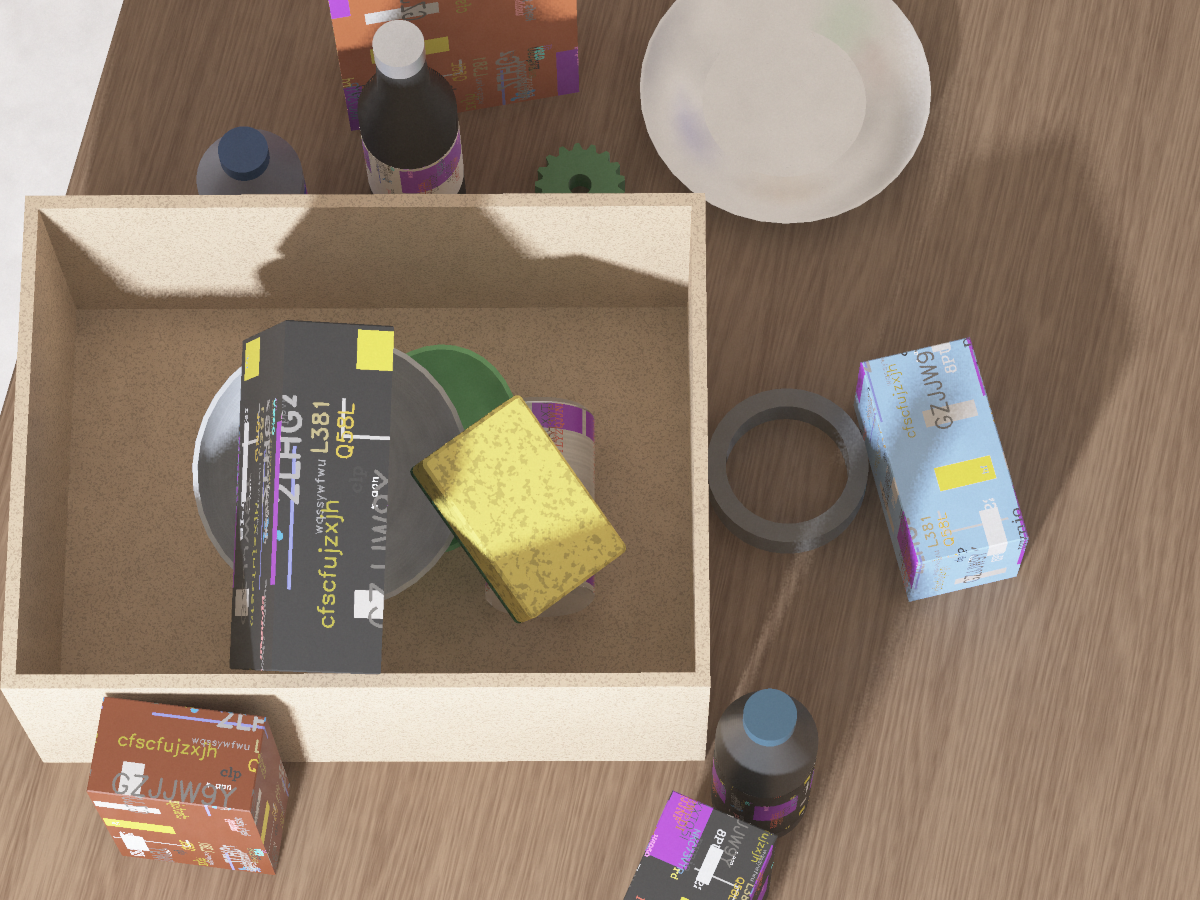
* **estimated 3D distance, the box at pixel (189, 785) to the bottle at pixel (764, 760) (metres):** 0.3
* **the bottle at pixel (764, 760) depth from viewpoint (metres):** 2.2
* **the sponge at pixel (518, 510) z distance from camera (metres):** 2.3
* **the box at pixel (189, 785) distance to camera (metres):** 2.2
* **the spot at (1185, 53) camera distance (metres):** 2.5
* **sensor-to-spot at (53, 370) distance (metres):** 2.3
